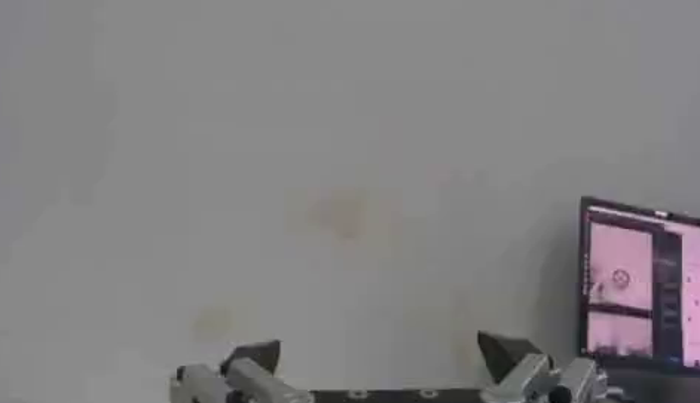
- What's the camera's distance to point x=385, y=363, in centimetres? A rough figure will do. Spell it out.
- Seventy-one centimetres.
- Estimate depth: the laptop at x=682, y=307. Measure in centimetres. A rough figure will do. Spell it out.
- Seventy centimetres.
- Tell me how far into the scene point x=190, y=26 sits, measured from the camera. Measure in centimetres. A rough figure will do. Spell it out.
- Sixty-seven centimetres.
- checking depth order, point x=474, y=214 or point x=58, y=88 nearer the camera?
- Point x=58, y=88.
- I want to know how far point x=40, y=27 is from the camera. Measure in centimetres. A rough figure will do. Spell it out.
- Sixty-four centimetres.
